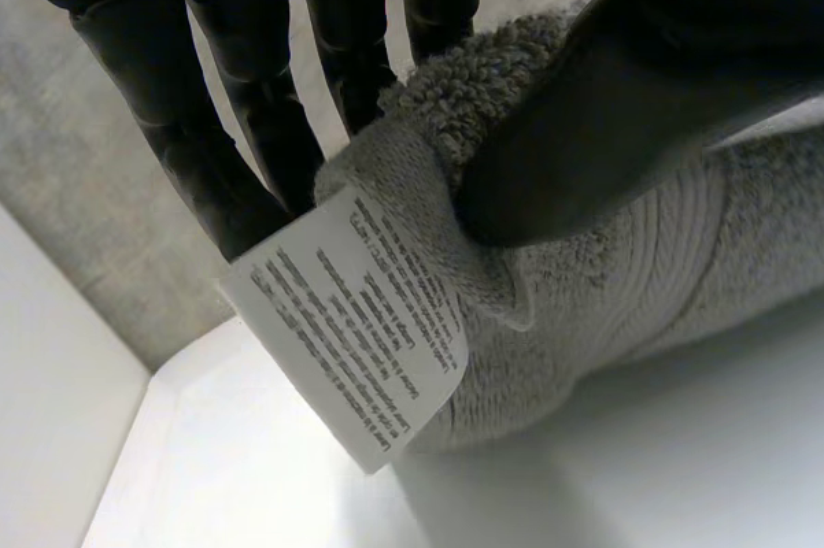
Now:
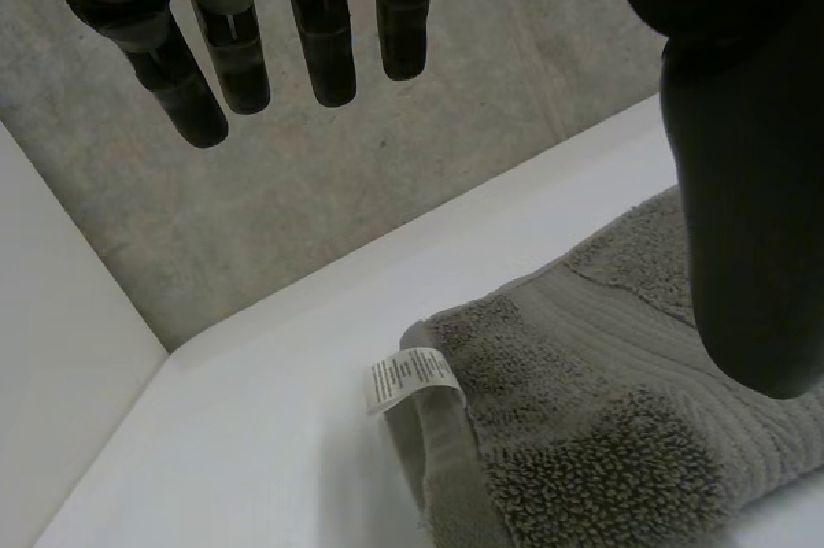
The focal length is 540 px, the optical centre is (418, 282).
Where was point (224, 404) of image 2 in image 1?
[223, 414]
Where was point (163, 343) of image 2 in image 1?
[145, 364]
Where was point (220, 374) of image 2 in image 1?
[211, 389]
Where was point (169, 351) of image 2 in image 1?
[152, 370]
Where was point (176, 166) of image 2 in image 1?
[143, 203]
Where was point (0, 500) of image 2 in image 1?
[46, 513]
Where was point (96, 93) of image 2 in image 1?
[62, 142]
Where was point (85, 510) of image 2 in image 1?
[118, 513]
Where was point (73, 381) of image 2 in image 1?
[79, 408]
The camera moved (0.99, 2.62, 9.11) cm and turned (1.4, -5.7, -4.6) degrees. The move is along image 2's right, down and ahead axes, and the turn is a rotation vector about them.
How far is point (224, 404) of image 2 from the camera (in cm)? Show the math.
Match in image 1: (223, 414)
Lens distortion: small
Without the rotation = (223, 414) rotated by (-1.4, 5.7, 4.6) degrees = (271, 410)
Shift in x = 271 − 224 = 47 px
Pixels from centre = 271 − 418 = -147 px
Depth = (focal length × move right − pixels from centre × move ahead) / shift = (540 × 0.99 − (-147) × 9.11) / 47 = (534.6 − (-1339.17)) / 47 = 1873.77 / 47 = 39.9 cm
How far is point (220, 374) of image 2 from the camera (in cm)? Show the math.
Match in image 1: (211, 389)
Lens distortion: small
Without the rotation = (211, 389) rotated by (-1.4, 5.7, 4.6) degrees = (262, 385)
Shift in x = 262 − 220 = 42 px
Pixels from centre = 262 − 418 = -156 px
Depth = (focal length × move right − pixels from centre × move ahead) / shift = (540 × 0.99 − (-156) × 9.11) / 42 = (534.6 − (-1421.16)) / 42 = 1955.76 / 42 = 46.6 cm
